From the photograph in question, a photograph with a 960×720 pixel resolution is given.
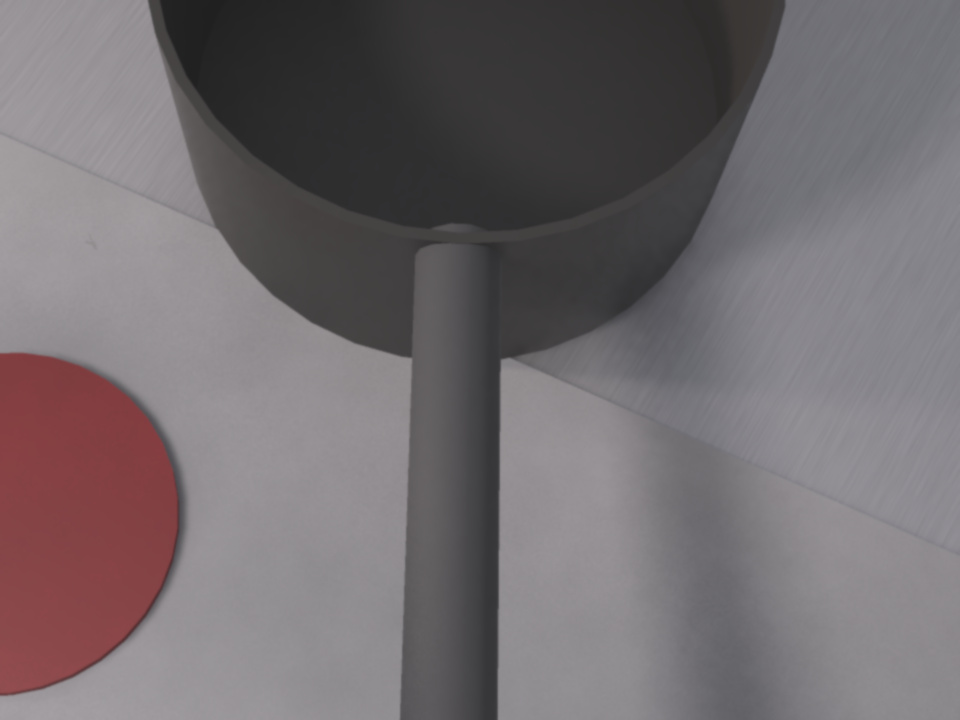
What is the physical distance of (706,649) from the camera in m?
0.58

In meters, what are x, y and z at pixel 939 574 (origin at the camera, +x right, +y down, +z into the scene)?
(0.131, 0.061, 0.589)

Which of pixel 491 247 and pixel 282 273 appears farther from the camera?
pixel 282 273

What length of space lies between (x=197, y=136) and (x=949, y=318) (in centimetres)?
23.1

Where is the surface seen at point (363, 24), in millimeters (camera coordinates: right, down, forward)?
(-36, -104, 637)

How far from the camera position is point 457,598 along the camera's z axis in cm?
46.6

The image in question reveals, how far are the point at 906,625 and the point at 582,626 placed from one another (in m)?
0.09

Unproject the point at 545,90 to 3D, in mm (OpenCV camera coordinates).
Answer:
(20, -82, 632)

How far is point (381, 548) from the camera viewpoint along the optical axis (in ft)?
1.92

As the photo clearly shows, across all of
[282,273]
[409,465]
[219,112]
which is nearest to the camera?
[409,465]

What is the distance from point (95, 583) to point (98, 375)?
61mm

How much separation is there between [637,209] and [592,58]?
0.405 feet

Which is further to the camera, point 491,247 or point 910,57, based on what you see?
point 910,57

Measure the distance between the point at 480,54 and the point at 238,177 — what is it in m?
0.13

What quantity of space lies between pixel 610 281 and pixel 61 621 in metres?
0.18

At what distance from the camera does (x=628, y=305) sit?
2.001 ft

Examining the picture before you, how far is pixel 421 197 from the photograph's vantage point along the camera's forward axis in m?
0.62

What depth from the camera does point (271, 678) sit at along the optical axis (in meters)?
0.57

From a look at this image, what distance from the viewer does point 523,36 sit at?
2.093 ft

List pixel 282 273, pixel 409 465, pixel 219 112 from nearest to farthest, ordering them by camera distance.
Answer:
pixel 409 465 < pixel 282 273 < pixel 219 112

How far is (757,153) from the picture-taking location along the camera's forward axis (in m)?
0.63

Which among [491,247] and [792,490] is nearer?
[491,247]

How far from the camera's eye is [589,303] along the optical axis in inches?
22.93
